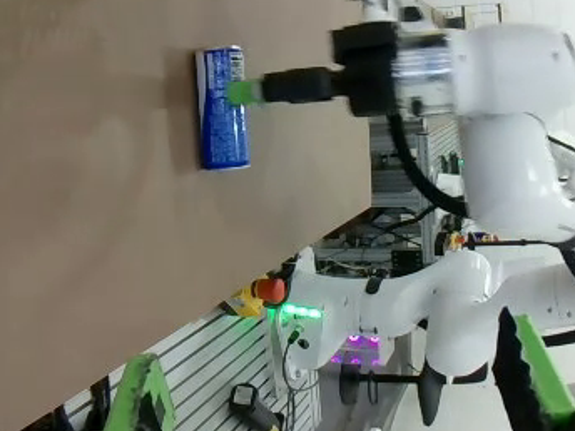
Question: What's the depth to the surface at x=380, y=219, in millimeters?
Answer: 3291 millimeters

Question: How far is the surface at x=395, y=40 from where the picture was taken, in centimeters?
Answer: 55.8 centimeters

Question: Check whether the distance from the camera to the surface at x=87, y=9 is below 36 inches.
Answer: yep

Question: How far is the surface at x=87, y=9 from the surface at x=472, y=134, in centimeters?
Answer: 38.4 centimeters

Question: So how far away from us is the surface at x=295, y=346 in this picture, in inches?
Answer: 45.9 inches

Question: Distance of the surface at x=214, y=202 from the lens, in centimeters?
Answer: 69.7 centimeters

